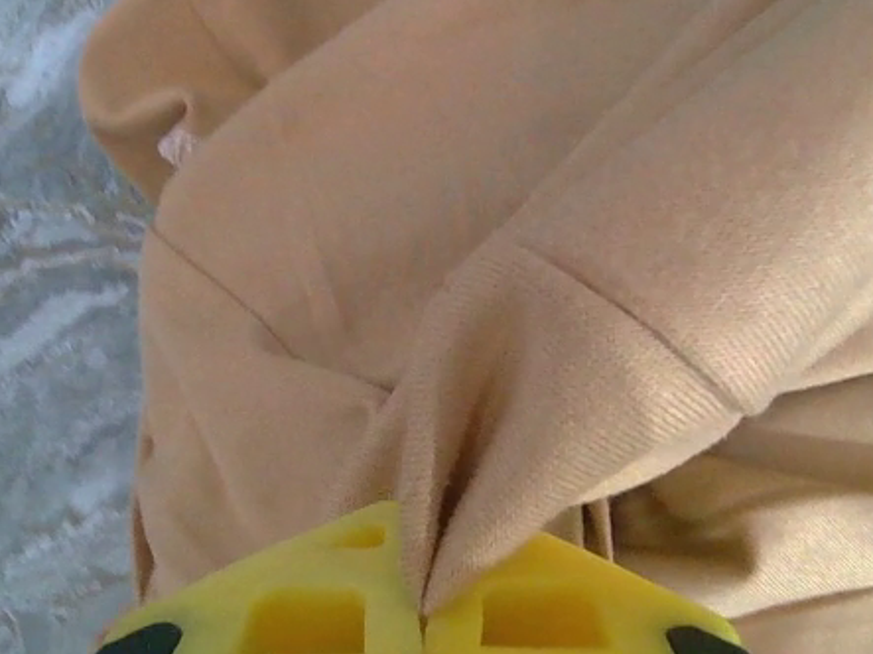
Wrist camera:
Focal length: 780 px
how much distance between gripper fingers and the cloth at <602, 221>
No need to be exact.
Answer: 4 centimeters.
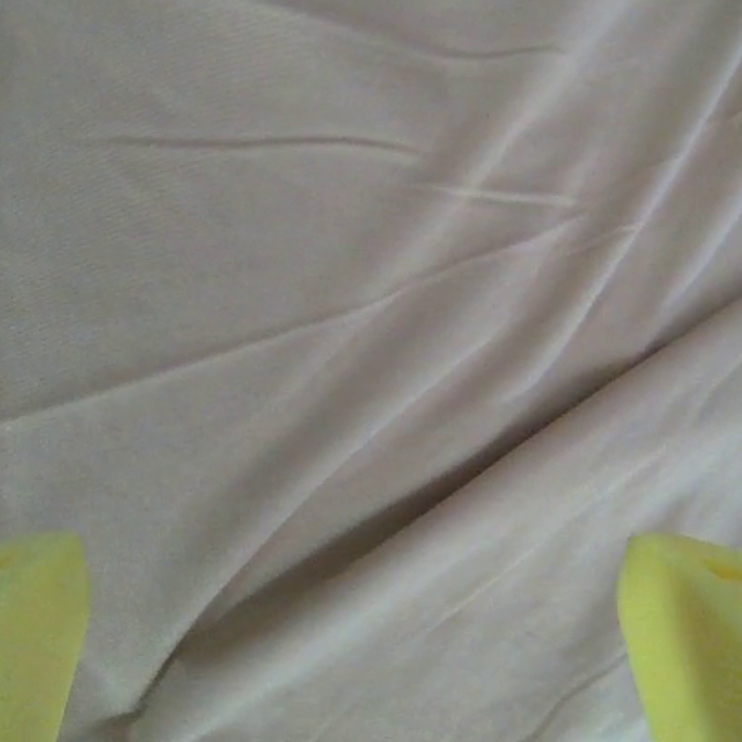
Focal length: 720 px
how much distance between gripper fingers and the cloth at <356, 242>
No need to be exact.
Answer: 9 centimeters.
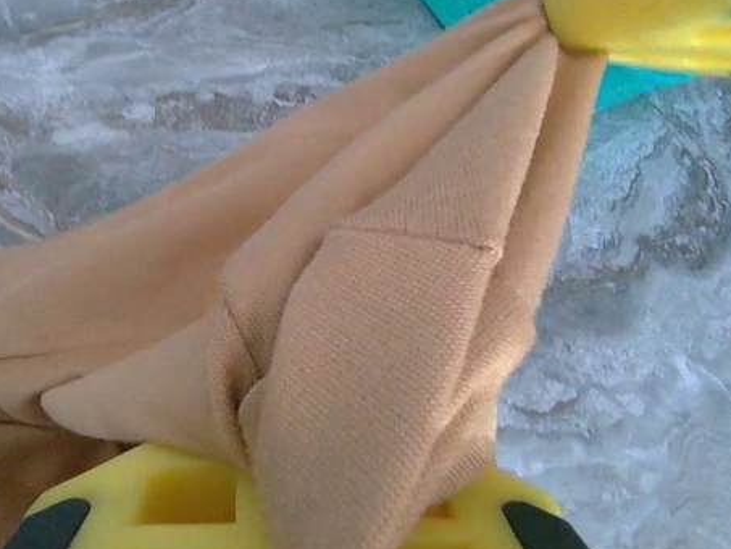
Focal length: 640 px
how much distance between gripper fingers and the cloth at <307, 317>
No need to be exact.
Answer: 3 centimeters.
